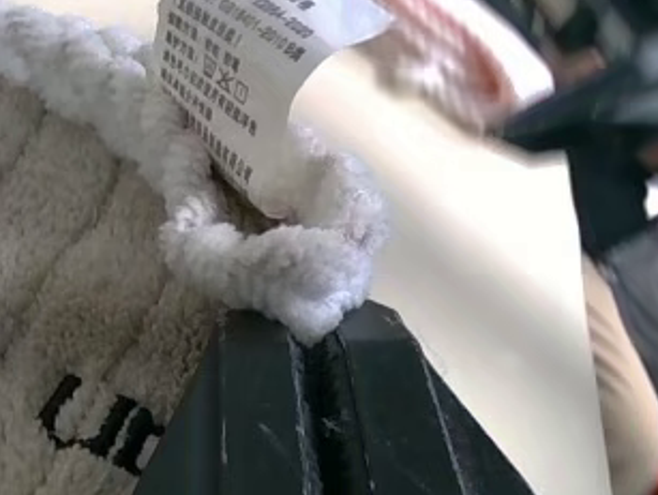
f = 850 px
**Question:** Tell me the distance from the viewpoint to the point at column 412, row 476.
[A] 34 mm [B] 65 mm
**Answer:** [B] 65 mm

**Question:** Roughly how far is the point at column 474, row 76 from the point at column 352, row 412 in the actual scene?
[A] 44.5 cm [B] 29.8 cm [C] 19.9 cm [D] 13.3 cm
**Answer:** [A] 44.5 cm

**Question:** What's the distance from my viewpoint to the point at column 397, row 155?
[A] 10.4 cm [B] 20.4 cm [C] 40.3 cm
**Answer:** [C] 40.3 cm

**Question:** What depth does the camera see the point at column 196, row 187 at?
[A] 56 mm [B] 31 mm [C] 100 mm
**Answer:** [C] 100 mm

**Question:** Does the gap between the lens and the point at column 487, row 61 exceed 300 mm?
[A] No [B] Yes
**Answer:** [B] Yes

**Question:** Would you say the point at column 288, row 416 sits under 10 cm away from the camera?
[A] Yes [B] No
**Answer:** [A] Yes

